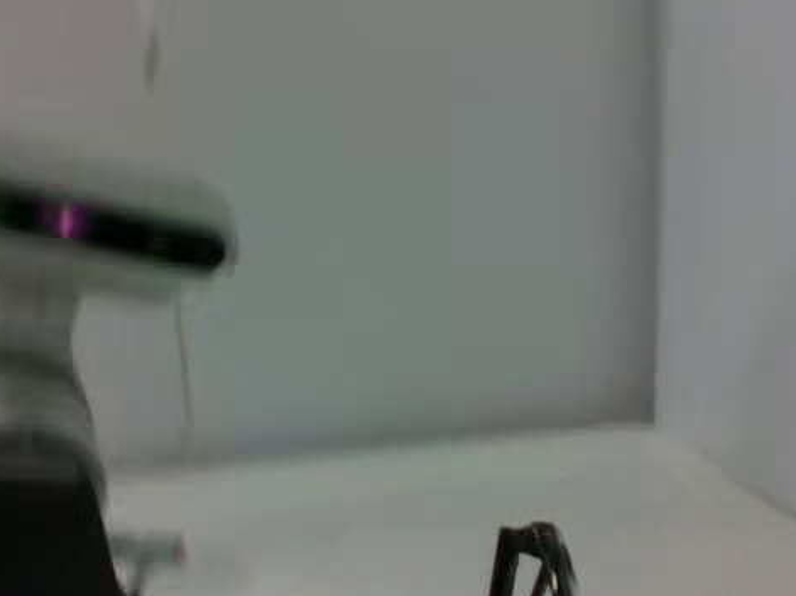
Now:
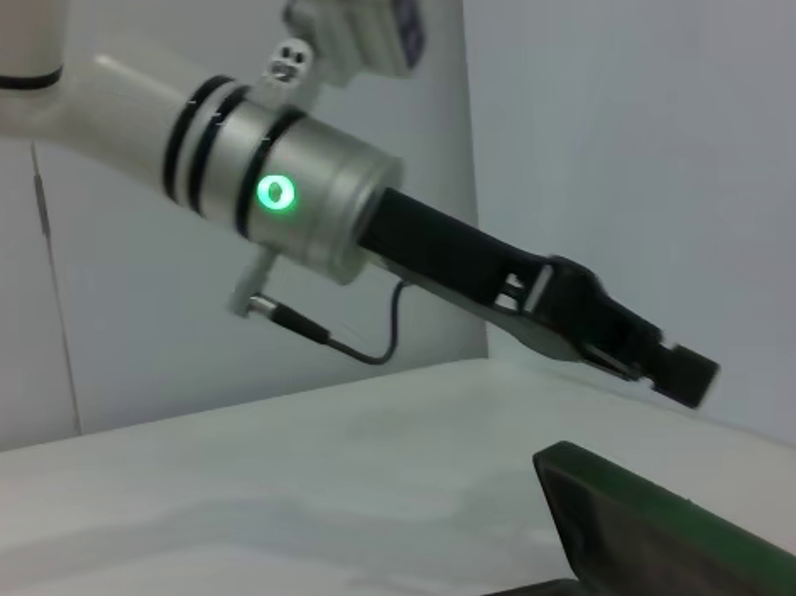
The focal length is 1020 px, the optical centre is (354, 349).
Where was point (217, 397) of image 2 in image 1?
[338, 450]
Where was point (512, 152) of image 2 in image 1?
[708, 223]
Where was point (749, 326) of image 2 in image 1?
out of view
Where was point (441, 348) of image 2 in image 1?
[599, 415]
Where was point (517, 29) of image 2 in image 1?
[733, 84]
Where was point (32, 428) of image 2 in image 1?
[140, 468]
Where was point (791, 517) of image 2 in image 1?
out of view
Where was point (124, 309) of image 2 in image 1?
[246, 354]
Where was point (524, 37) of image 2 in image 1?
[740, 95]
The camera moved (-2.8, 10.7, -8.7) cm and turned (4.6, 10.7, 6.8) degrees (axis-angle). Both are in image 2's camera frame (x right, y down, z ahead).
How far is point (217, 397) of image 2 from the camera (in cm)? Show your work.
Same point in image 1: (338, 450)
Lens distortion: small
Without the rotation = (338, 450) rotated by (-4.6, -10.7, -6.8) degrees = (161, 549)
Shift in y = 549 − 397 = 152 px
Pixels from centre = 549 − 349 = 200 px
Depth = (focal length × move down − pixels from centre × move ahead) ÷ shift = (1020 × 10.7 − 200 × (-8.7)) ÷ 152 = (10914 − (-1740)) ÷ 152 = 12654 ÷ 152 = 83.2 cm
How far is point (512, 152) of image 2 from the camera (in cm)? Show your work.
Same point in image 1: (708, 223)
Lens distortion: small
Without the rotation = (708, 223) rotated by (-4.6, -10.7, -6.8) degrees = (492, 281)
Shift in y = 281 − 152 = 129 px
Pixels from centre = 281 − 349 = -68 px
Depth = (focal length × move down − pixels from centre × move ahead) ÷ shift = (1020 × 10.7 − (-68) × (-8.7)) ÷ 129 = (10914 − 591.6) ÷ 129 = 10322.4 ÷ 129 = 80.0 cm
